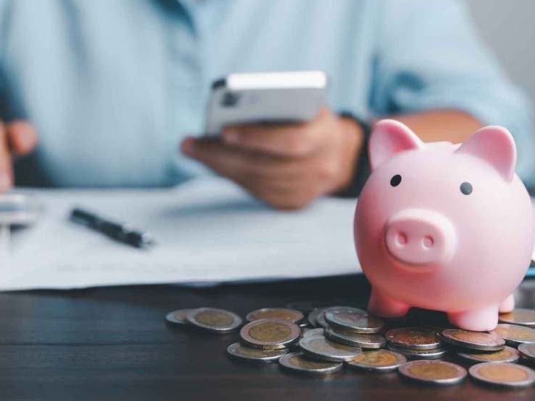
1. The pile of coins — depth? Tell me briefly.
Looks like 41.0 cm.
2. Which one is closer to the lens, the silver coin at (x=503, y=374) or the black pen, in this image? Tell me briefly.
The silver coin is closest.
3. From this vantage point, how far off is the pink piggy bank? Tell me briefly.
About 39.9 cm from the camera.
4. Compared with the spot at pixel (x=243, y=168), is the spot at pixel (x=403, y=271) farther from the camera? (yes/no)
no
